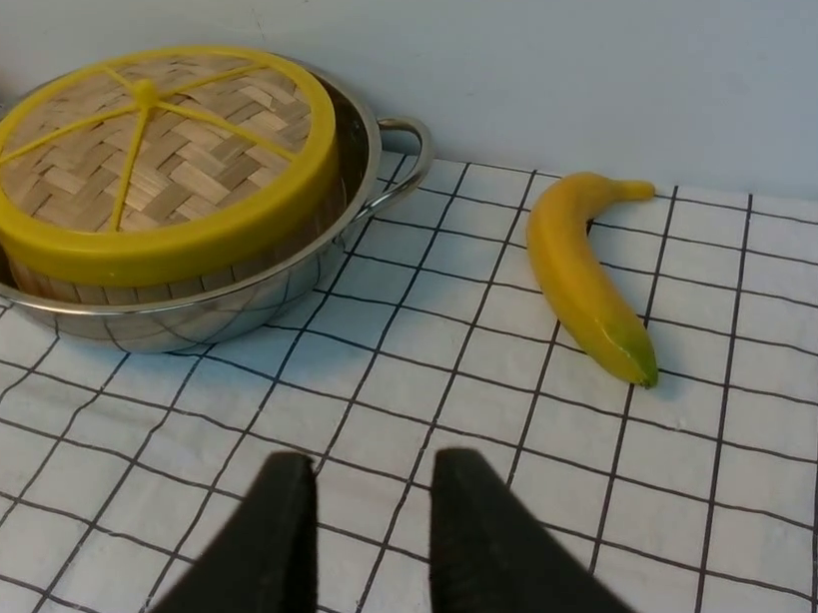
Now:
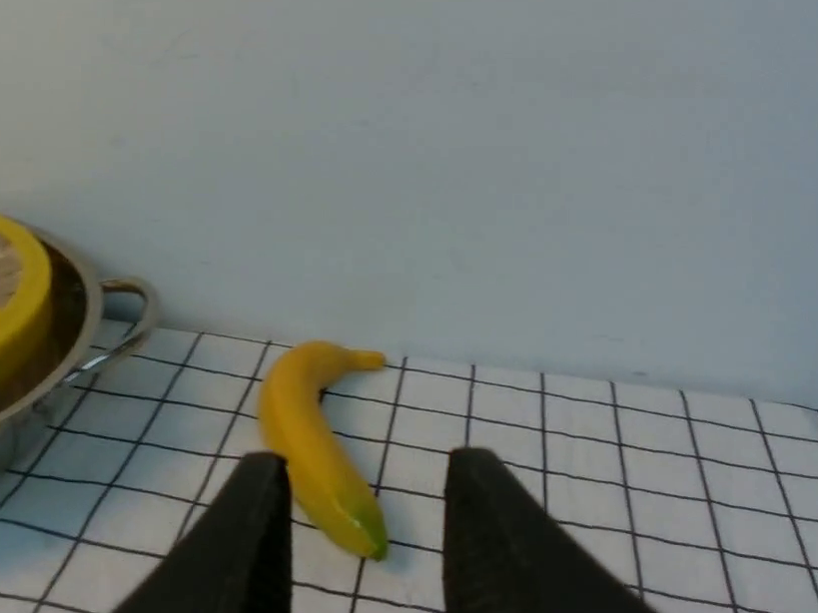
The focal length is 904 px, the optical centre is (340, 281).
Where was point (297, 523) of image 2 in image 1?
[566, 348]
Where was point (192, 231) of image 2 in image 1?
[463, 65]
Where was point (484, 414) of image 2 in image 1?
[761, 247]
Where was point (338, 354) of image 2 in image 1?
[605, 186]
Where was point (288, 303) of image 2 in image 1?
[556, 133]
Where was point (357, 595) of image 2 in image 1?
[627, 416]
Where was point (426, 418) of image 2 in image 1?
[698, 251]
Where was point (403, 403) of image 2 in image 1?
[673, 235]
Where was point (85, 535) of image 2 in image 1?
[382, 348]
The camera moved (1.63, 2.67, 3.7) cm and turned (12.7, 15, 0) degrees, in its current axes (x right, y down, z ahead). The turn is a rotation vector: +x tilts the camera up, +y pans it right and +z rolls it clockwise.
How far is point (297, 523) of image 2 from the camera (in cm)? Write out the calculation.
Match in image 1: (566, 348)
Lens distortion: small
Corrected for the turn = (566, 348) rotated by (-12.7, -15, 0) degrees = (328, 552)
Disparity in x = 328 - 297 = 31 px
Pixels from centre = 328 - 340 = -12 px
Depth = (focal length * move right - pixels from centre * move ahead) / disparity = (904 * 1.63 - (-12) * 3.7) / 31 = (1473.52 - (-44.4)) / 31 = 1517.92 / 31 = 49.0 cm
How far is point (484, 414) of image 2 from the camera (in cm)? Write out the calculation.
Match in image 1: (761, 247)
Lens distortion: small
Corrected for the turn = (761, 247) rotated by (-12.7, -15, 0) degrees = (502, 445)
Disparity in y = 445 - 414 = 31 px
Pixels from centre = 445 - 281 = 164 px
Depth = (focal length * move down - pixels from centre * move ahead) / disparity = (904 * 2.67 - 164 * 3.7) / 31 = (2413.68 - 606.8) / 31 = 1806.88 / 31 = 58.3 cm
